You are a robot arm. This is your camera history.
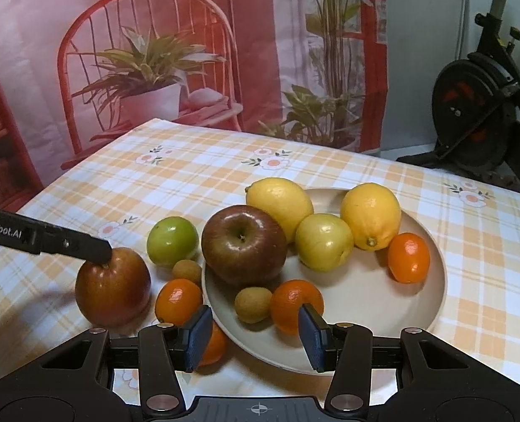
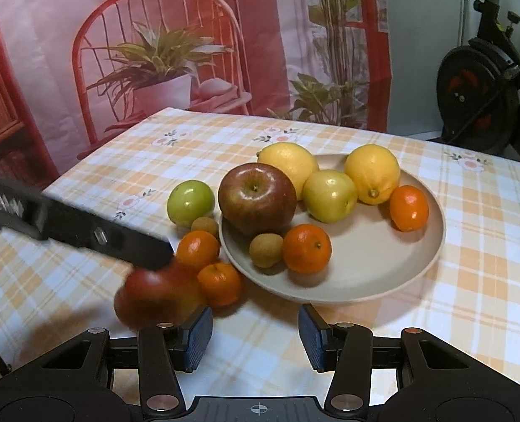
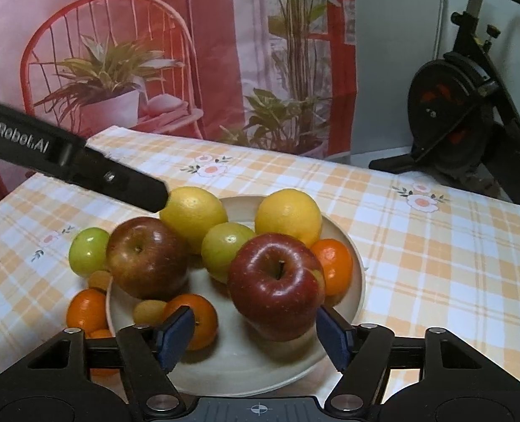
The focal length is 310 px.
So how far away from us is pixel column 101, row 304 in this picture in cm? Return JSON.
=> {"answer_cm": 21}
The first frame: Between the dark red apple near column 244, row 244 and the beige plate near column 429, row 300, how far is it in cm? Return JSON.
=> {"answer_cm": 15}
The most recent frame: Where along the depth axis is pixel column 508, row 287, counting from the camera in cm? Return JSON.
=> {"answer_cm": 21}
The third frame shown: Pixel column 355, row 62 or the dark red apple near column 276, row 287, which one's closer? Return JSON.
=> {"answer": "dark red apple near column 276, row 287"}
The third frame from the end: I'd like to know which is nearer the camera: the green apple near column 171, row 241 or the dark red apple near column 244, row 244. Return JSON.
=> {"answer": "dark red apple"}
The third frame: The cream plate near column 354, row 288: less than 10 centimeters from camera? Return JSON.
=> {"answer": false}
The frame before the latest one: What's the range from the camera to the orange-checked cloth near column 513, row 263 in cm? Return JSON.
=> {"answer_cm": 21}
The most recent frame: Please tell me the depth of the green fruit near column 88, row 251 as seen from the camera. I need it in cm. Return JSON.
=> {"answer_cm": 24}
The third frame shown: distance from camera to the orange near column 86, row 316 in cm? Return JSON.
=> {"answer_cm": 20}
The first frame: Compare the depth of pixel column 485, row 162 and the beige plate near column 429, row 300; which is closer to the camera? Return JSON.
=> {"answer": "beige plate near column 429, row 300"}
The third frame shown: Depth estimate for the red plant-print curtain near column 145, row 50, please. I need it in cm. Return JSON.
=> {"answer_cm": 59}
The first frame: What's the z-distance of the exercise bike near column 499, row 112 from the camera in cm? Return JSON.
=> {"answer_cm": 84}
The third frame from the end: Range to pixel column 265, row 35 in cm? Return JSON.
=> {"answer_cm": 68}
